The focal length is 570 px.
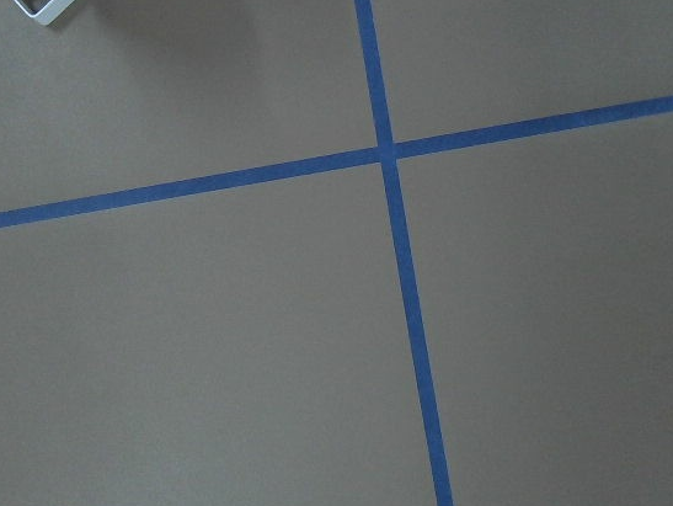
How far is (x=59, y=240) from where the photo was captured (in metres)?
0.38

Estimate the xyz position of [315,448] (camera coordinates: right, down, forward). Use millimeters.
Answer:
(-13, 125, 368)

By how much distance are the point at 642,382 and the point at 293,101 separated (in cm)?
28.0

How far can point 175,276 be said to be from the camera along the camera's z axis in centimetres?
37.2

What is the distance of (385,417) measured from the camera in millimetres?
364

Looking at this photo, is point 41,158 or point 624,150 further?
point 41,158

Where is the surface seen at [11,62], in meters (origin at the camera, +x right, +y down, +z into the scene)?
(-0.213, -0.125, 0.376)

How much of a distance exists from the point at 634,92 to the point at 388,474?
0.927 ft

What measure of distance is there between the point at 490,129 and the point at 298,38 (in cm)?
13.4

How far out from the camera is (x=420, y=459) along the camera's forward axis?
1.190ft

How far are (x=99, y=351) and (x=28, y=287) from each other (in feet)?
0.21

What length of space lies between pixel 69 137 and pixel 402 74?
21.9 centimetres

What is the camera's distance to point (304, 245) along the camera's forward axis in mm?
365

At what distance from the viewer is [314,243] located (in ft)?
1.20

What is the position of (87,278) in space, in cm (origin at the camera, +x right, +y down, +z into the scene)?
(-16.2, 1.7, 37.6)

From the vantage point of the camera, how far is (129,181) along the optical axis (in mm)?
372

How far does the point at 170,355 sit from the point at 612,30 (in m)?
0.34

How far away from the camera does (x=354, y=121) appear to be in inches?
14.20

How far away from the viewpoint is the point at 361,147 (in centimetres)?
36.1
